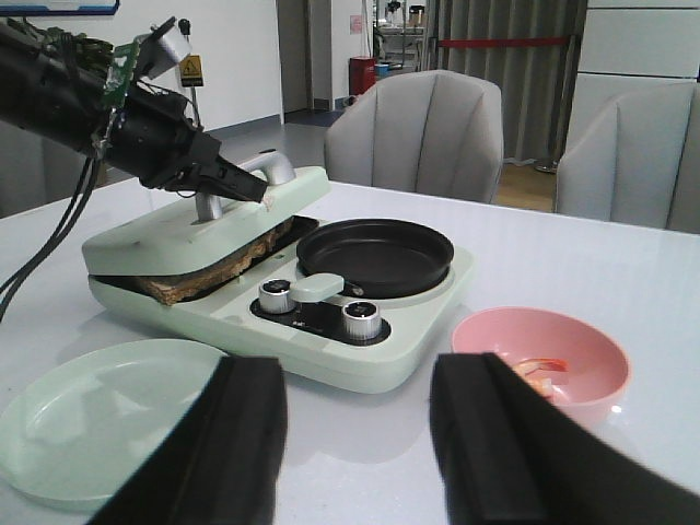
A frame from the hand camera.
Please tell me the depth of the point at column 209, row 224 as seen from the camera. In mm, please. Tell me briefly.
About 489 mm.
How far away does the point at column 98, row 396 sit from the point where this was shot (mm)? Answer in a sentence.
I'd estimate 460 mm.
Is the point at column 386, row 194 nearer than 490 mm to the camera or not?
no
Looking at this photo, what's the depth of the point at column 630, row 210 (mm)? Answer in a sentence.
That's 1190 mm.
What's the camera depth reading for the point at column 510, row 374 (mm)? Answer in a sentence.
It's roughly 91 mm from the lens.
